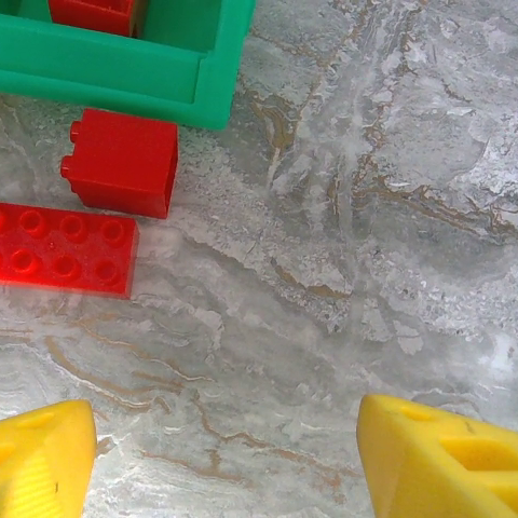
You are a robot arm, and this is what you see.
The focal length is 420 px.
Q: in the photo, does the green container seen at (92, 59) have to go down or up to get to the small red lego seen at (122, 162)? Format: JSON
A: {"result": "down"}
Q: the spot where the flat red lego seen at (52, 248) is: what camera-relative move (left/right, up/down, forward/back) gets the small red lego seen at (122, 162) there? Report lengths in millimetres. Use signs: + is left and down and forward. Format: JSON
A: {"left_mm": 28, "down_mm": 34, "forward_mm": 0}
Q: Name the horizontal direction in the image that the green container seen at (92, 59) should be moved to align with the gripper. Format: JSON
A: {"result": "right"}
